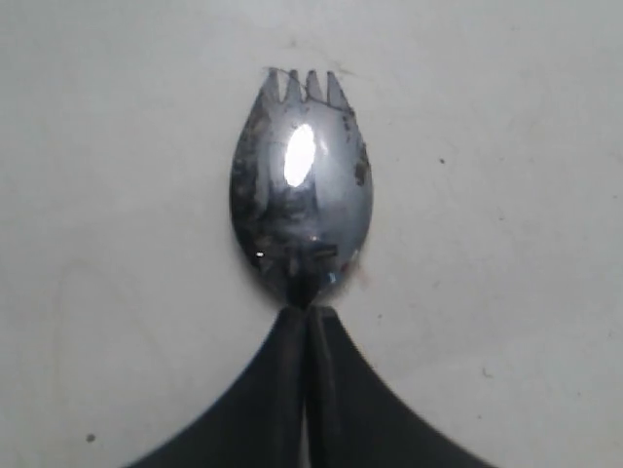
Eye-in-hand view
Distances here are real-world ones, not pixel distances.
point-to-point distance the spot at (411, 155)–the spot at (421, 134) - 0.8 centimetres
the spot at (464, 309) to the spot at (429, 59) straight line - 8.0 centimetres
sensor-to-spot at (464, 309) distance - 15.0 centimetres
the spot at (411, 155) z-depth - 15.4 centimetres
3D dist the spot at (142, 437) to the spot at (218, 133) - 9.6 centimetres
